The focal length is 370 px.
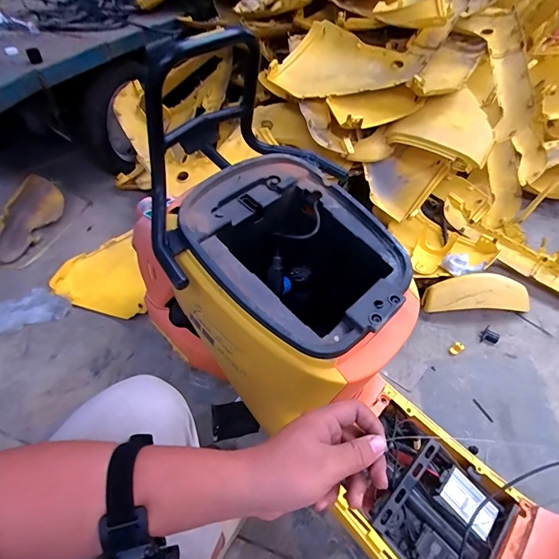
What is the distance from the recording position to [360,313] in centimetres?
45.0

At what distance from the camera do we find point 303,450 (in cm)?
30.0

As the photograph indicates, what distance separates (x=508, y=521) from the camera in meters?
0.654

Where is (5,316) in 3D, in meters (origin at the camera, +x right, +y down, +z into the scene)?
(-0.779, 0.106, 1.059)

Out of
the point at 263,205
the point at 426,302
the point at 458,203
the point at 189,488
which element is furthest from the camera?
the point at 458,203

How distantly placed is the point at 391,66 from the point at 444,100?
0.771 ft

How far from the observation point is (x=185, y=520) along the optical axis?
12.07 inches

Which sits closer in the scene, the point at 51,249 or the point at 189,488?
the point at 189,488

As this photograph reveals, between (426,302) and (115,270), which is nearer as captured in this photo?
(426,302)

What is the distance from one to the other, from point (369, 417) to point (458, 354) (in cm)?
80.7

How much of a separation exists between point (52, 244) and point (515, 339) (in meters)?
1.558

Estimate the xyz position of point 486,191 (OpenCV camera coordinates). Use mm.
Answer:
(796, -338, 1429)

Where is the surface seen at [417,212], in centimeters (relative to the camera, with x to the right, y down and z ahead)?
(45.9, -22.2, 123.8)

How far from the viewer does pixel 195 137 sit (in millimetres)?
531

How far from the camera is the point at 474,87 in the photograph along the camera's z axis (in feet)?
4.632

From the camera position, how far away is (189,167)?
1372 mm

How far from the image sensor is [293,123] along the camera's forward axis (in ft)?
4.787

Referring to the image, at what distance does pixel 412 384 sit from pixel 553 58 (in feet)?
6.257

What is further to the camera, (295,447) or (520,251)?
(520,251)

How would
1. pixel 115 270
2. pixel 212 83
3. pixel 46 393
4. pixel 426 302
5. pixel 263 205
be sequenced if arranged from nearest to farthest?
1. pixel 263 205
2. pixel 46 393
3. pixel 426 302
4. pixel 115 270
5. pixel 212 83

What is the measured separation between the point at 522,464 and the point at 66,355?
1163 mm

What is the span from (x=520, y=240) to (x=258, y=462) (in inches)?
52.06

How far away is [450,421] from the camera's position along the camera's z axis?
90.2cm
